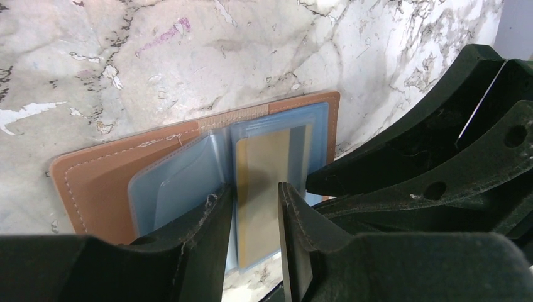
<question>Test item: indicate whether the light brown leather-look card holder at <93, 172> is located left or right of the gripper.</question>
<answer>The light brown leather-look card holder at <93, 172>? left.</answer>
